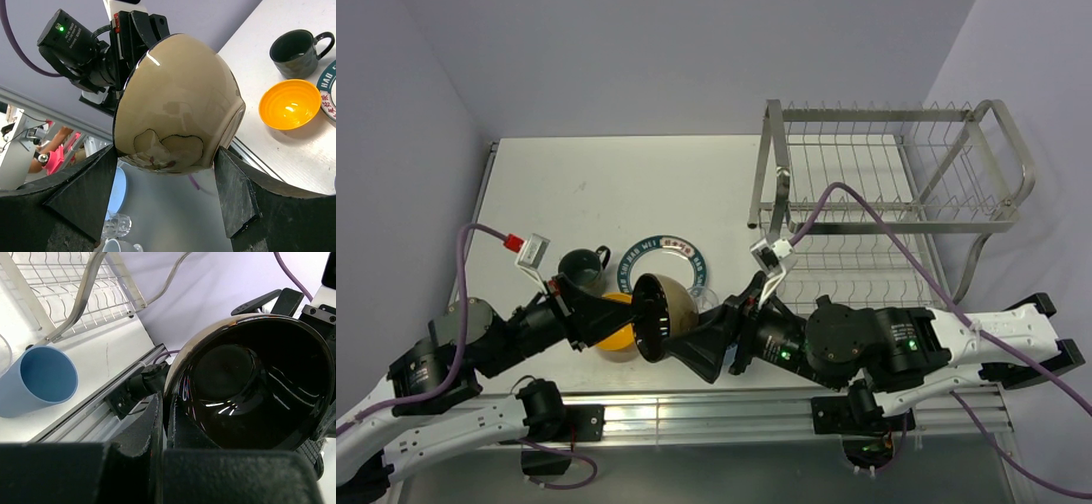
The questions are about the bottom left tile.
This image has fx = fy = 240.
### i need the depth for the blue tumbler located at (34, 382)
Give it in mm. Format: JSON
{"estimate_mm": 420}

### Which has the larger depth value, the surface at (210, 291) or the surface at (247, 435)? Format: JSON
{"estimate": "surface at (210, 291)"}

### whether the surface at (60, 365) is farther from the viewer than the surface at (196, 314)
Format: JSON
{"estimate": false}

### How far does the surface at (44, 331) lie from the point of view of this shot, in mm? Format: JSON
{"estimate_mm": 467}

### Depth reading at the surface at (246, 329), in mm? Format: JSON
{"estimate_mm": 151}

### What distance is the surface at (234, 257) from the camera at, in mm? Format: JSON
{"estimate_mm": 697}

